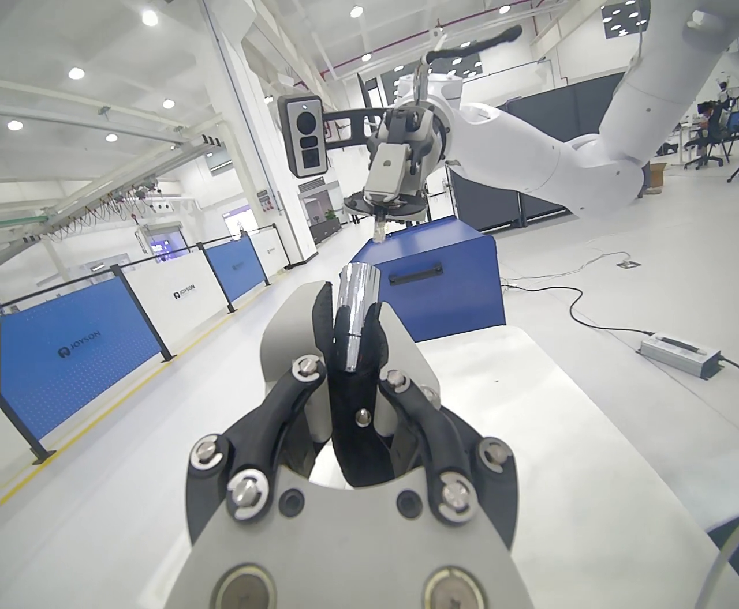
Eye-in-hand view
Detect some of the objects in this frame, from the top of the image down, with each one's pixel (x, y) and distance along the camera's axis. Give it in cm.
1. black partition screen: [569, 112]; 287.3 cm
2. white barrier panel: [267, 245]; 589.6 cm
3. blue barrier panel: [236, 264]; 486.1 cm
4. blue metal box: [440, 277]; 71.6 cm
5. white barrier panel: [178, 295]; 360.9 cm

